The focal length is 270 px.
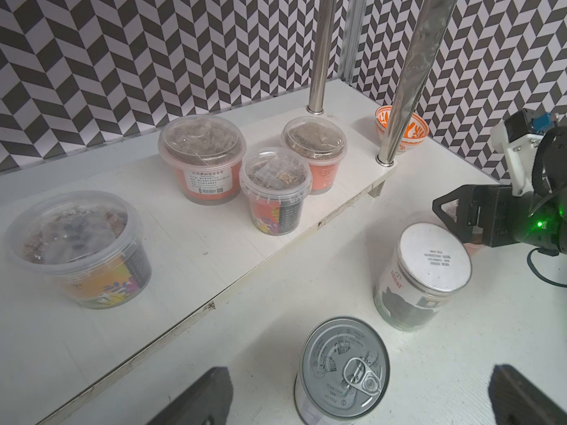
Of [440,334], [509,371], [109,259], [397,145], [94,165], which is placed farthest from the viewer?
[94,165]

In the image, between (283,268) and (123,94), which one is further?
(123,94)

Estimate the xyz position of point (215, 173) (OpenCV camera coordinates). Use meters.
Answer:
(-0.065, -0.037, 0.302)

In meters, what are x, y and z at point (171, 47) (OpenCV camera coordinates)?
(-0.164, -0.239, 0.474)

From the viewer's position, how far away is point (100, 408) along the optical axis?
0.270 m

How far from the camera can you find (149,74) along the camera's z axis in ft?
1.562

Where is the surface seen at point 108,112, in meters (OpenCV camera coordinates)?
(-0.249, -0.138, 0.474)

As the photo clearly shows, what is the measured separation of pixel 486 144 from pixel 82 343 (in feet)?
2.404

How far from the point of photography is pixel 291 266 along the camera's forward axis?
0.358 m

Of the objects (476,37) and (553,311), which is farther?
(476,37)

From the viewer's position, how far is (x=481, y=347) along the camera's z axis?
29.2 centimetres

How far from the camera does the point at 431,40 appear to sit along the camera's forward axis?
0.286 metres

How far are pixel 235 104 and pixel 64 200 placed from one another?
16.22 inches

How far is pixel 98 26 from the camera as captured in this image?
41.5cm

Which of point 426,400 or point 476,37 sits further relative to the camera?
point 476,37

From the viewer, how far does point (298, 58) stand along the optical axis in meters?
0.627

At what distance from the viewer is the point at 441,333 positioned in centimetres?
30.4

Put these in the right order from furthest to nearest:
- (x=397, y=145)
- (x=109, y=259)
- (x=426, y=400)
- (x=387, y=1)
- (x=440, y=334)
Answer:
(x=387, y=1)
(x=397, y=145)
(x=440, y=334)
(x=426, y=400)
(x=109, y=259)

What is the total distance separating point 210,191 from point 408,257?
0.725 ft

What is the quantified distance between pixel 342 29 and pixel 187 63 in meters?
0.404

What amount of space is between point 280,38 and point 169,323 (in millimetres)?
540

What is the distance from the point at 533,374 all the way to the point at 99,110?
2.218 ft

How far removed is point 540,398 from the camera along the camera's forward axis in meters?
0.057
